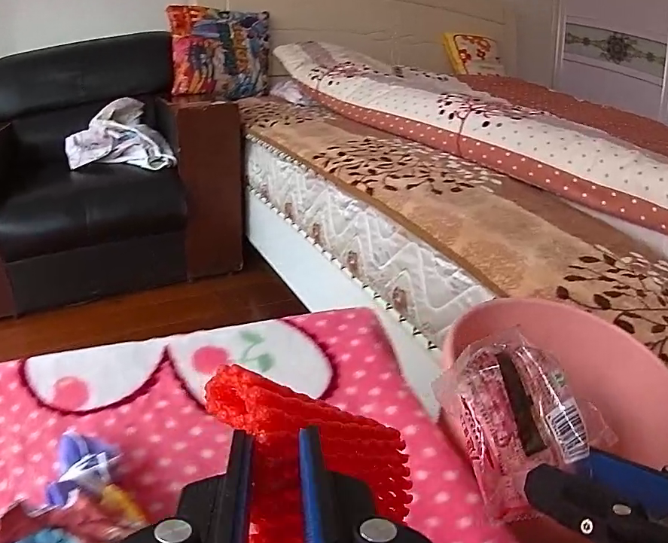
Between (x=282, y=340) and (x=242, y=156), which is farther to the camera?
(x=242, y=156)

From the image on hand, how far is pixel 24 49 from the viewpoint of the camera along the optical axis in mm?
1344

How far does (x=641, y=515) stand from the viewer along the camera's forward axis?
4.34 inches

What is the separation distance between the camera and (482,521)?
0.752 ft

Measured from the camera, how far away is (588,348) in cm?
39.9

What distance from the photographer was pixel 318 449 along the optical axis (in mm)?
103

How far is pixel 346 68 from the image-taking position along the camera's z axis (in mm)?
1395

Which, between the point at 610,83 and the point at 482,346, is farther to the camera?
the point at 610,83

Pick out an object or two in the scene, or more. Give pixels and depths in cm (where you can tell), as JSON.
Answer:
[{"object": "wrapper", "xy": [514, 423], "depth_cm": 18.1}, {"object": "black armchair", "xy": [85, 179], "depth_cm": 116.4}, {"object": "red foam net sleeve", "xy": [334, 462]}, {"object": "bin", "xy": [632, 384], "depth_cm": 35.9}, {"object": "bed", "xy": [537, 189], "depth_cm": 78.2}]

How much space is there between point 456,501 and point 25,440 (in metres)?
0.285

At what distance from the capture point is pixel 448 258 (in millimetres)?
656

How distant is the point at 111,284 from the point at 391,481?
1268mm

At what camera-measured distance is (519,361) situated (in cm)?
19.3

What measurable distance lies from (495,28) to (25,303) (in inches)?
99.56

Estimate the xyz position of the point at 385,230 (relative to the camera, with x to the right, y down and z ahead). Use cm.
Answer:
(8.7, -6.9, 77.4)

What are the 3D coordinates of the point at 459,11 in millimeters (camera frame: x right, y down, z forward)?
(673, -1339, 2060)

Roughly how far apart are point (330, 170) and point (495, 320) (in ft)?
1.864

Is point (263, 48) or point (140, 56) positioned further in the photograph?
point (263, 48)
